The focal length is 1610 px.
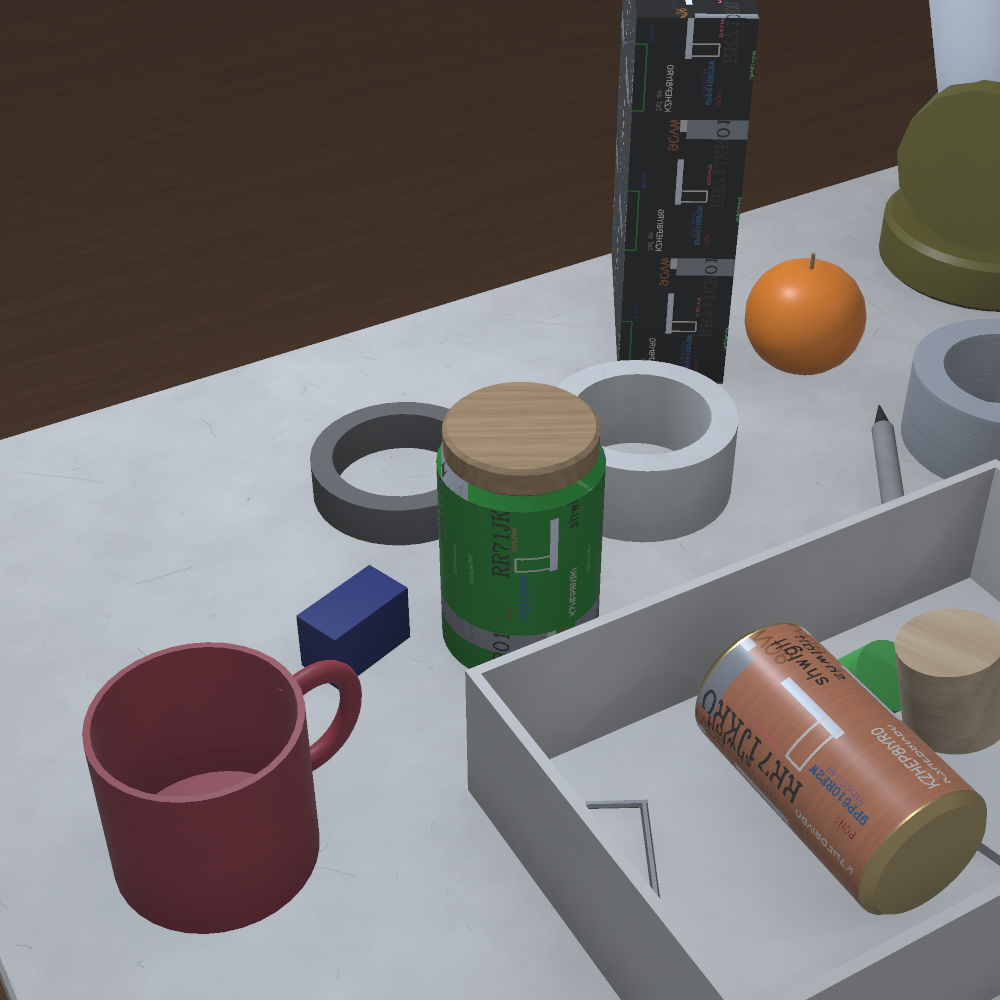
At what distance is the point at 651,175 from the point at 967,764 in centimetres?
36.8

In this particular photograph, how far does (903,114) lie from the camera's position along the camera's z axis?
3044 mm

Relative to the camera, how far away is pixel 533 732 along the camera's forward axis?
0.72 meters

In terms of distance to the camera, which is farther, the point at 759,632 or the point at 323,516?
the point at 323,516

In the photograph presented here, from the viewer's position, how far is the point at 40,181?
2.84 metres

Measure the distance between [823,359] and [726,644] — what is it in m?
0.27

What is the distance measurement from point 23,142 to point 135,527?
2.30m

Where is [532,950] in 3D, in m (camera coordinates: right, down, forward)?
(0.013, 0.185, 0.659)

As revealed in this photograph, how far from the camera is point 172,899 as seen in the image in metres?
0.65

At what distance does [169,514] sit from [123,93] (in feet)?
8.03

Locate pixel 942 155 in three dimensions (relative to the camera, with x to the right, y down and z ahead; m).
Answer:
(0.278, -0.216, 1.009)

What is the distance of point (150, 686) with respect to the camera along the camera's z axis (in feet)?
2.25

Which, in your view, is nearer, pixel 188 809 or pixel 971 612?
pixel 188 809

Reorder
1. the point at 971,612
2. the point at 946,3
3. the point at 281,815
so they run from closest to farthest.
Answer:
the point at 281,815 → the point at 971,612 → the point at 946,3

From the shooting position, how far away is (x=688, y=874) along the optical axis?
26.98 inches

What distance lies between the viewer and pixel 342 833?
2.321 ft

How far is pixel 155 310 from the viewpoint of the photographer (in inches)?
98.42
